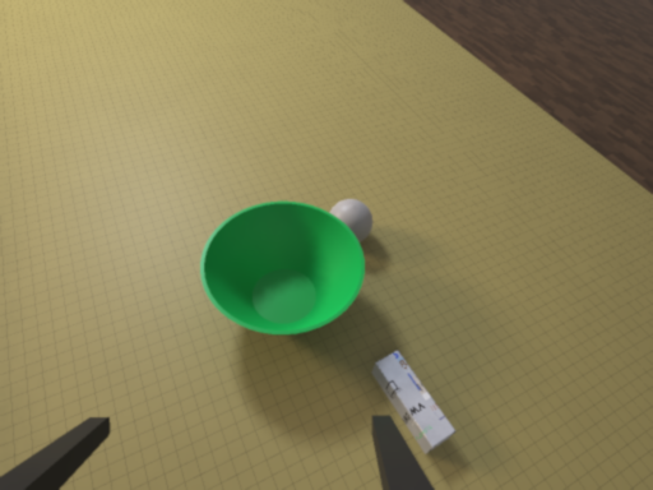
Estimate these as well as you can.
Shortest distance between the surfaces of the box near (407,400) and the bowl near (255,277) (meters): 0.06 metres
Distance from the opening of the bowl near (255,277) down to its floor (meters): 0.07 metres
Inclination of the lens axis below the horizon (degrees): 51°
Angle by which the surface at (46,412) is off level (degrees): 0°
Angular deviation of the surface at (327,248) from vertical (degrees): 33°
